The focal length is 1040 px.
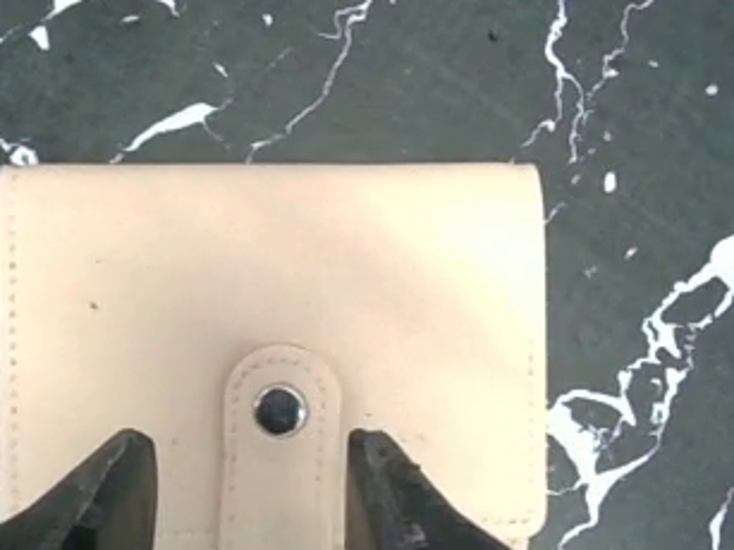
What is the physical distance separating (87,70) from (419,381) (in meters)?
0.092

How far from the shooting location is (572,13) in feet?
0.734

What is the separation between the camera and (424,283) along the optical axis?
19.4 cm

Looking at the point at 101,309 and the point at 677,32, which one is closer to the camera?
the point at 101,309

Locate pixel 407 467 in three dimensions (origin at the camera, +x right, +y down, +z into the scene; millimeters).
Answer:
(5, 23, 123)

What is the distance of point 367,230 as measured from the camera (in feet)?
0.633

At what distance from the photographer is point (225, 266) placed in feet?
0.623

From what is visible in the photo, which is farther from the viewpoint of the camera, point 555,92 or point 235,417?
point 555,92

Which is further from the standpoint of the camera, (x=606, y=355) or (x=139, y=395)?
(x=606, y=355)

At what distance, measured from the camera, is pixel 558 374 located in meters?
0.217

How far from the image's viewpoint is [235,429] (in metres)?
0.187

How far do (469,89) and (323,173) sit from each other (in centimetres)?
4.3

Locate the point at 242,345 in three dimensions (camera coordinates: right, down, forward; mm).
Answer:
(-23, 13, 190)

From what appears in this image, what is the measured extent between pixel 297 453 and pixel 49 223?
62 millimetres

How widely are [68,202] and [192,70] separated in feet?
0.135

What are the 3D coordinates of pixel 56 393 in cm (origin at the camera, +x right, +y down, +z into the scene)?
(-5.8, 2.2, 18.8)

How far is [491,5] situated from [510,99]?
20 mm

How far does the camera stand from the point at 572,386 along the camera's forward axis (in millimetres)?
218

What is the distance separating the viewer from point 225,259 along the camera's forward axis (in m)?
0.190

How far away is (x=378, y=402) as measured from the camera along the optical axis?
19.2 cm

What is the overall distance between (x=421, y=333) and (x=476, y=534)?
9.5 centimetres
